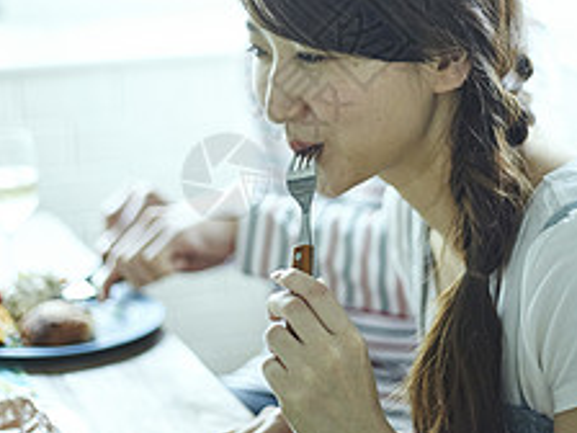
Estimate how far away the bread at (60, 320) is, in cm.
175.7
